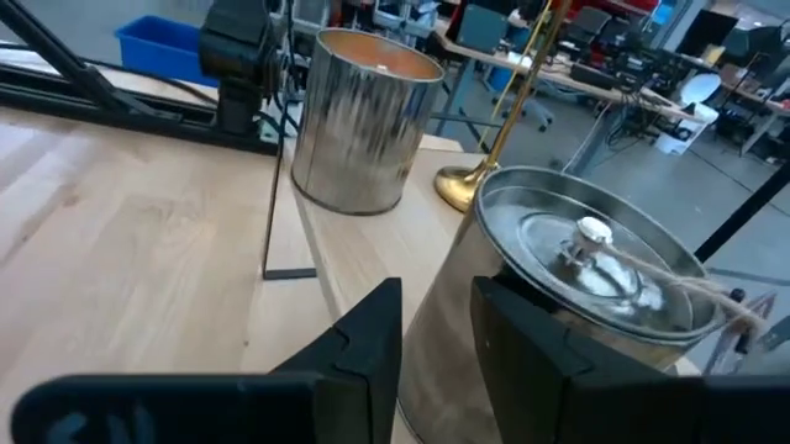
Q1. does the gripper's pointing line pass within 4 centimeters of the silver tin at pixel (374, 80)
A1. no

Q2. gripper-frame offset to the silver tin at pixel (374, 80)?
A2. 2.2 centimeters to the left; 5.3 centimeters up; 11.5 centimeters forward

